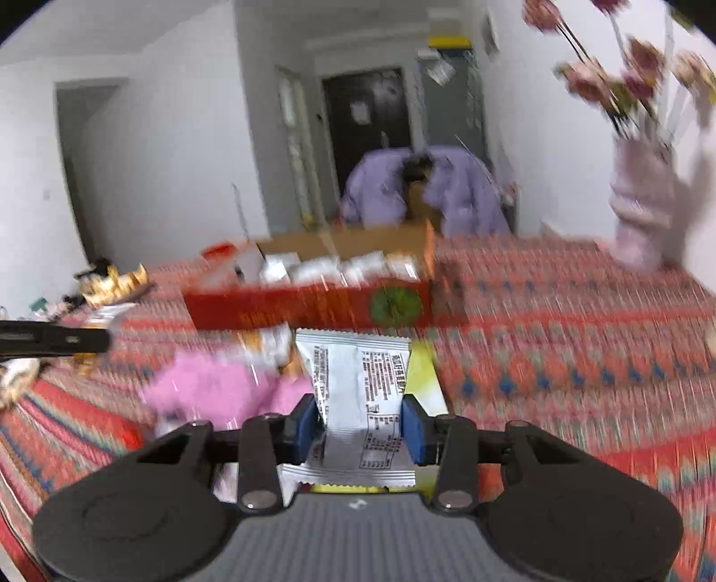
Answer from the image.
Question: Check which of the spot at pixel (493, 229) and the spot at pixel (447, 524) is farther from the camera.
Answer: Out of the spot at pixel (493, 229) and the spot at pixel (447, 524), the one further from the camera is the spot at pixel (493, 229).

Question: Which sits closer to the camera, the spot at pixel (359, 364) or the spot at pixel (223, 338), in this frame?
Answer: Between the spot at pixel (223, 338) and the spot at pixel (359, 364), the nearer to the camera turns out to be the spot at pixel (359, 364).

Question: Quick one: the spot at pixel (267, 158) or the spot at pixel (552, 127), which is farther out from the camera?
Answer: Comparing the spot at pixel (552, 127) with the spot at pixel (267, 158), the object at greater depth is the spot at pixel (267, 158).

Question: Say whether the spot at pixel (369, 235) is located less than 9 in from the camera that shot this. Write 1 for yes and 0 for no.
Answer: 0

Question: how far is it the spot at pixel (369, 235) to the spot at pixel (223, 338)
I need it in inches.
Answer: Measured in 3D, the distance from the spot at pixel (369, 235) to the spot at pixel (223, 338) is 11.5 in.

